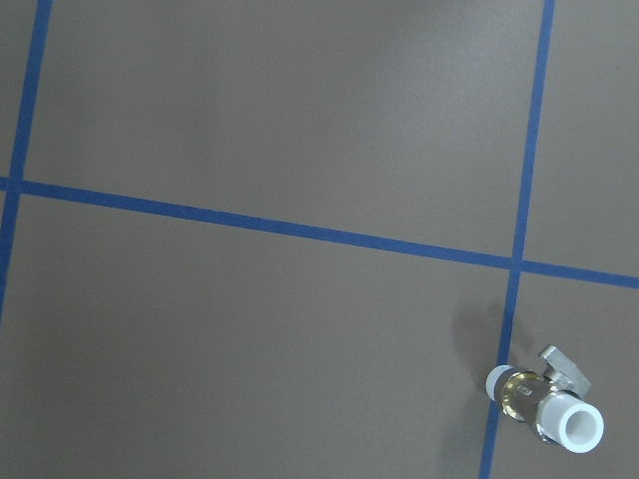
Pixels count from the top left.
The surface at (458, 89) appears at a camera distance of 0.388 metres.
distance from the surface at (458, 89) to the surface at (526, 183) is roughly 0.099 metres
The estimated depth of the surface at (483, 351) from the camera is 0.395 metres.
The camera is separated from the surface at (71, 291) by 0.349 metres.
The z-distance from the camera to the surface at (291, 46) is 0.368 metres.
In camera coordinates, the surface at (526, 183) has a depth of 0.398 metres.
